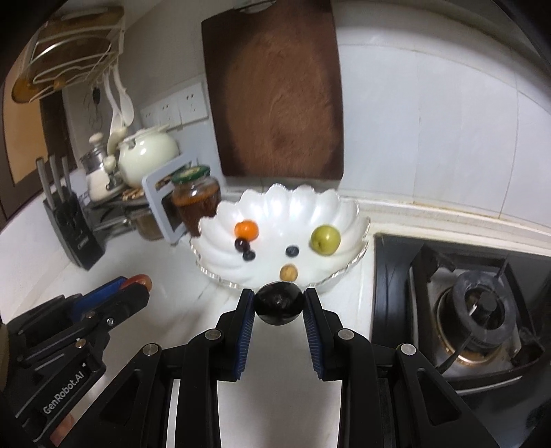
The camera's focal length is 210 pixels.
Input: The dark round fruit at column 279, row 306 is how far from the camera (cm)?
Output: Approximately 10.8cm.
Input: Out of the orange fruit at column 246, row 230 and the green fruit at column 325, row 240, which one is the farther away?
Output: The orange fruit is the more distant one.
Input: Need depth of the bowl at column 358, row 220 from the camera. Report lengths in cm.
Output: Roughly 33.3cm from the viewpoint.
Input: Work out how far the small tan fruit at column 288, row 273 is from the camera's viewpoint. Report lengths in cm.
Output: Estimated at 29.7cm.
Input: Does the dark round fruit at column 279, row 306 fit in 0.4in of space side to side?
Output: No.
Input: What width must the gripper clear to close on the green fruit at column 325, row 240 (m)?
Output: That'd be about 0.048m.
